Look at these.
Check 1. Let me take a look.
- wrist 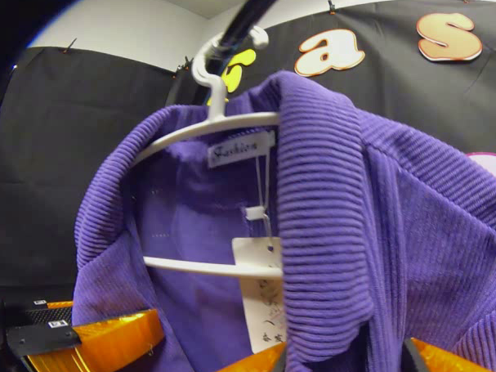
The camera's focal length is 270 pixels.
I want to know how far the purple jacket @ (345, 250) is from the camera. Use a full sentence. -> The distance between the lens and the purple jacket @ (345, 250) is 86 millimeters.
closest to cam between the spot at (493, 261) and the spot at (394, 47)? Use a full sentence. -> Between the spot at (493, 261) and the spot at (394, 47), the one closer to the camera is the spot at (493, 261).
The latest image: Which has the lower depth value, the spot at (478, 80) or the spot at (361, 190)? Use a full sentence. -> Of the spot at (478, 80) and the spot at (361, 190), the lower depth value goes to the spot at (361, 190).
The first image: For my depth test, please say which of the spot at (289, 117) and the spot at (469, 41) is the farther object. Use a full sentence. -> Looking at the spot at (289, 117) and the spot at (469, 41), the one further back is the spot at (469, 41).
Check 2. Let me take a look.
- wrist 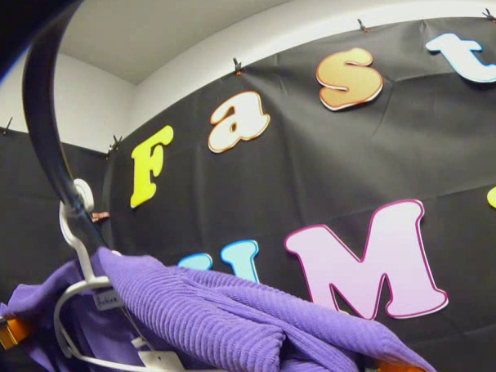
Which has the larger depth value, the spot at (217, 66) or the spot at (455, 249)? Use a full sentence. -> Comparing how far the spot at (217, 66) and the spot at (455, 249) are from the camera, the farther is the spot at (217, 66).
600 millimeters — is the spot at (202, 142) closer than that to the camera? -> no
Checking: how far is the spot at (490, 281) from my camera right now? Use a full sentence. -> The distance between the lens and the spot at (490, 281) is 311 millimeters.
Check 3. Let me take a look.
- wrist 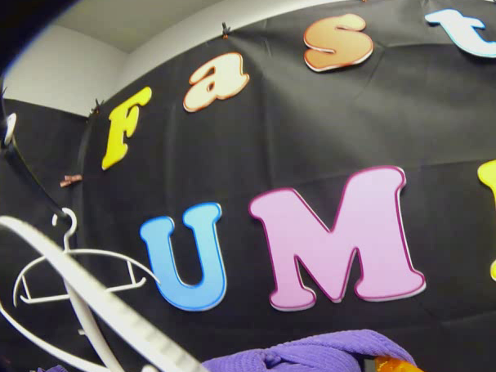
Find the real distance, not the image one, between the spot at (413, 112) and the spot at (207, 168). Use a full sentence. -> A straight line from the spot at (413, 112) to the spot at (207, 168) would be 512 millimeters long.
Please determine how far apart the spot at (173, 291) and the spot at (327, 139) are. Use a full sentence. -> A straight line from the spot at (173, 291) to the spot at (327, 139) would be 588 millimeters long.
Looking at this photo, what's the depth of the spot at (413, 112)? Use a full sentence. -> The distance between the lens and the spot at (413, 112) is 453 millimeters.
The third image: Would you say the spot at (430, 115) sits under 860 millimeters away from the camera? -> yes
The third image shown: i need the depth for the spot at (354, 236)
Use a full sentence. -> The estimated depth of the spot at (354, 236) from the camera is 437 millimeters.
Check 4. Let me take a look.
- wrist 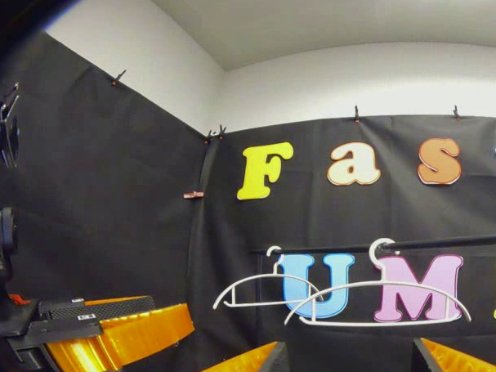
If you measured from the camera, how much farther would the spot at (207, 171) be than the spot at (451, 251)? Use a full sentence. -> Behind the spot at (451, 251), at a greater camera distance, sits the spot at (207, 171), by 718 millimeters.
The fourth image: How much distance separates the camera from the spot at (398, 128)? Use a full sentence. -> The camera sees the spot at (398, 128) at a depth of 1037 millimeters.
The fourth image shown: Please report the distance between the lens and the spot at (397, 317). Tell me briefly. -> The scene depth at the spot at (397, 317) is 695 millimeters.
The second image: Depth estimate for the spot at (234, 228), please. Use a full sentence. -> Along the camera's viewing axis, the spot at (234, 228) is 720 millimeters out.
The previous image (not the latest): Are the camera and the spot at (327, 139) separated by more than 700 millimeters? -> no
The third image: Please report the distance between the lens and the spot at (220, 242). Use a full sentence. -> From where the picture was taken, the spot at (220, 242) is about 601 millimeters away.
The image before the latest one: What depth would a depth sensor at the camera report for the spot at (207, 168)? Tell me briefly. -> The depth of the spot at (207, 168) is 676 millimeters.
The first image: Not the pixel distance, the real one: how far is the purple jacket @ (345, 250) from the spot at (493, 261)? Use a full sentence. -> The vector from the purple jacket @ (345, 250) to the spot at (493, 261) has a length of 68 millimeters.
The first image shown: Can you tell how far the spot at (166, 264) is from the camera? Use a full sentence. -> The spot at (166, 264) appears at a camera distance of 176 millimeters.
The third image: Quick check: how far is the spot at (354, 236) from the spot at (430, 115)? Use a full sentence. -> A string stretched from the spot at (354, 236) to the spot at (430, 115) would measure 339 millimeters.
